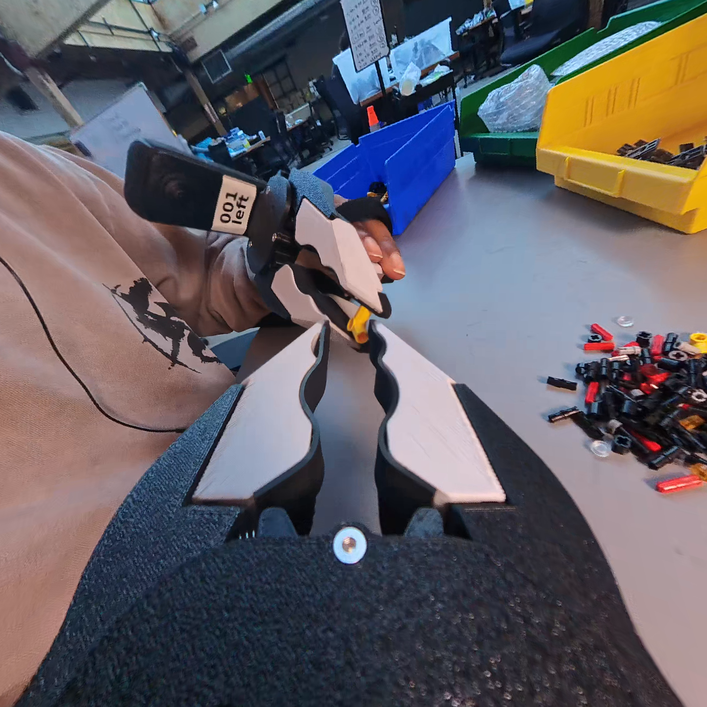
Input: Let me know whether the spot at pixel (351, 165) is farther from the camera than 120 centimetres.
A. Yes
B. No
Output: B.
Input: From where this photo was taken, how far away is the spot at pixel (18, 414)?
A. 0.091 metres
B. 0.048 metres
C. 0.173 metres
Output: C.
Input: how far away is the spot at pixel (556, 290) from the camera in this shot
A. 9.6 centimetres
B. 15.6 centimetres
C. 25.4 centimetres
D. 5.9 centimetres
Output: C.
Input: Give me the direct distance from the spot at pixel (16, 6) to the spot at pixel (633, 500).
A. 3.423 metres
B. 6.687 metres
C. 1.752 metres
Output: B.
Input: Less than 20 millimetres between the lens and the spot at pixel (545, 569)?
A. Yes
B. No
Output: B.
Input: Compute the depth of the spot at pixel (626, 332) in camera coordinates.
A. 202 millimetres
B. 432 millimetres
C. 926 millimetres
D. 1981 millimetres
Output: A.
